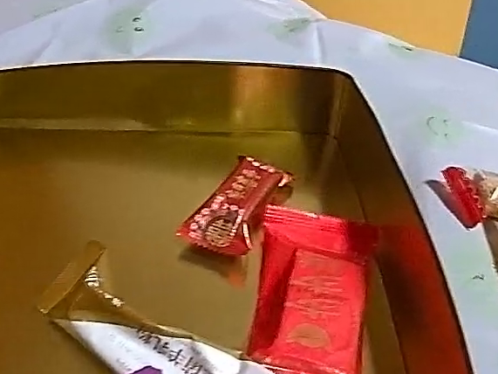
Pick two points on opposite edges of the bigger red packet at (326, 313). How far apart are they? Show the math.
Real size ~ 5.2 cm
Endpoints: (256, 304), (364, 318)
Size in pixels = sqrt((364 - 256)**2 + (318 - 304)**2) = 109 px
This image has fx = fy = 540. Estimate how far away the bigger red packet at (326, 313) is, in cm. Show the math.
Depth = focal length * real size / size in pixels = 540 * 5.2 / 109 = 25.8 cm
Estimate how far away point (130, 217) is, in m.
0.30
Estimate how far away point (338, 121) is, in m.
0.34
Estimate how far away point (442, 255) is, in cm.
28.5
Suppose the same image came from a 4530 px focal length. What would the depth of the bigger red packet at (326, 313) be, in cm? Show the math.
Depth = focal length * real size / size in pixels = 4530 * 5.2 / 109 = 216.1 cm
